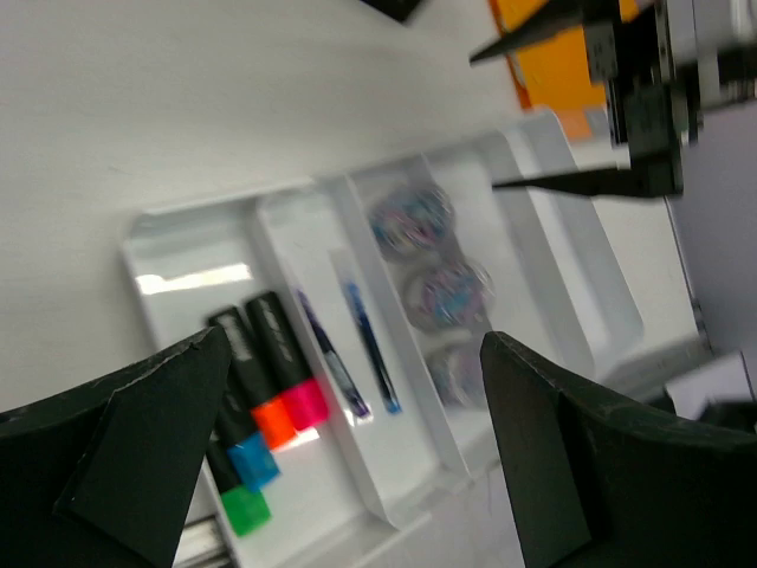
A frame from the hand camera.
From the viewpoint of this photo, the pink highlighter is 33.5 cm away.
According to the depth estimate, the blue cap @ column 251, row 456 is 30.1 cm from the camera.
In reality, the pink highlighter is 2.3 cm wide.
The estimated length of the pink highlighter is 10.2 cm.
